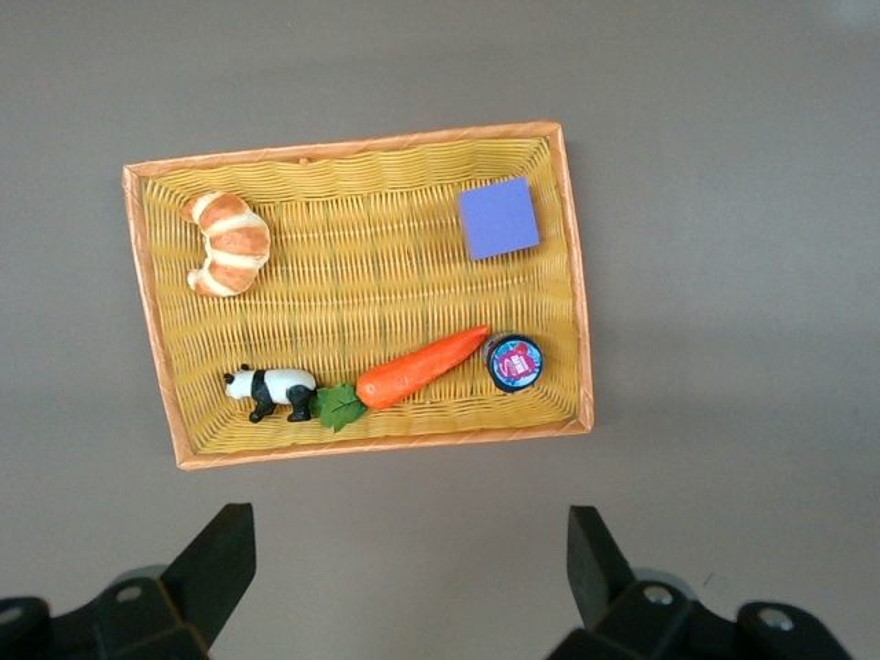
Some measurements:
(1) Does the end effector need a leftward or rightward shift to align with the basket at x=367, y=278?
Solution: left
(2) Does the end effector need a leftward or rightward shift to align with the carrot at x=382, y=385?
Solution: left
(3) Does the end effector need a leftward or rightward shift to align with the croissant?
Solution: left
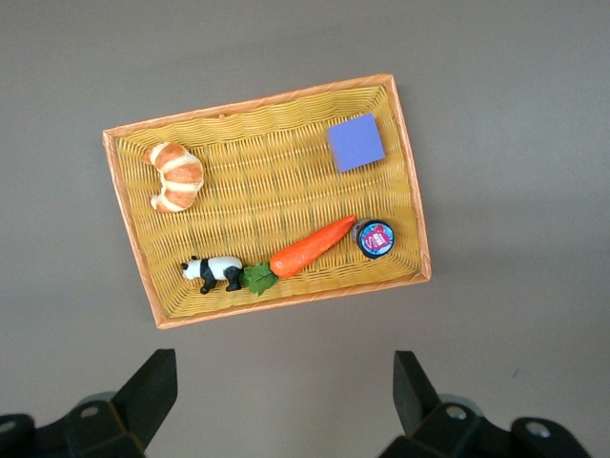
(4) Does the end effector need a leftward or rightward shift to align with the basket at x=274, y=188?
Solution: left
(5) Does the end effector need a leftward or rightward shift to align with the croissant?
Solution: left
